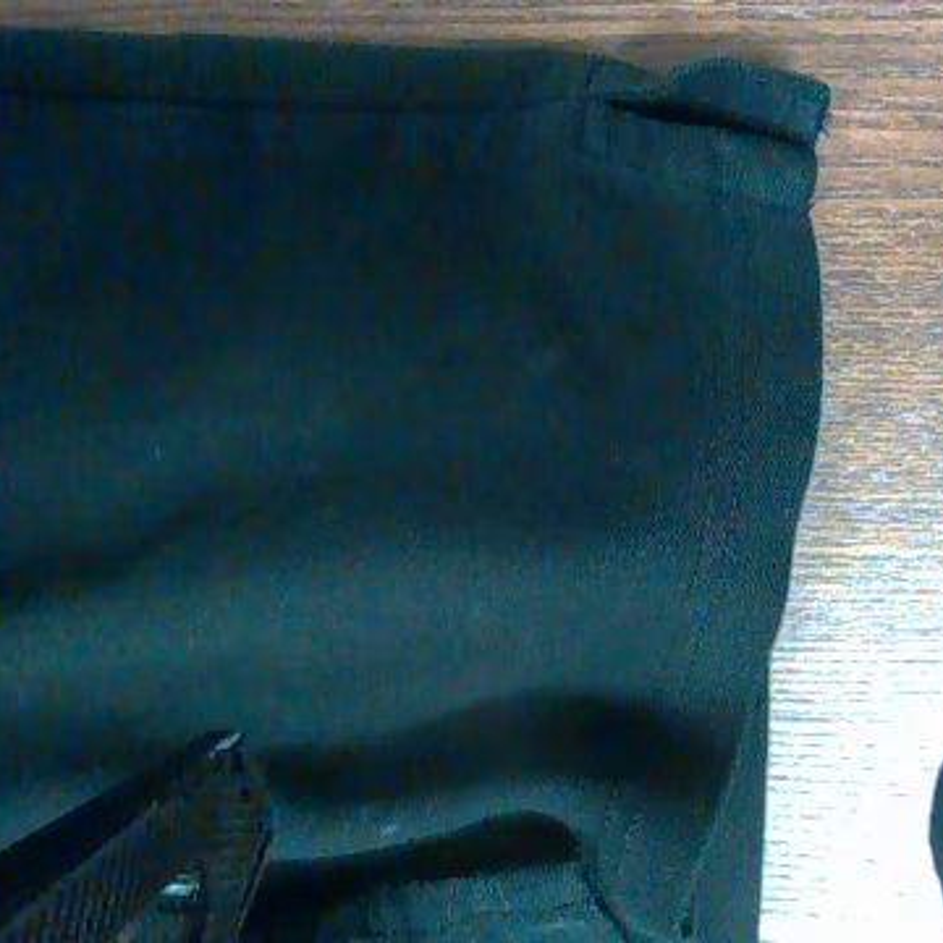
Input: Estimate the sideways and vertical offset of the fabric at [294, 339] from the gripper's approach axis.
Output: left: 59 millimetres, up: 25 millimetres
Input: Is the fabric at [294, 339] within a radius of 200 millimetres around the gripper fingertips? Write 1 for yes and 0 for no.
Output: 1
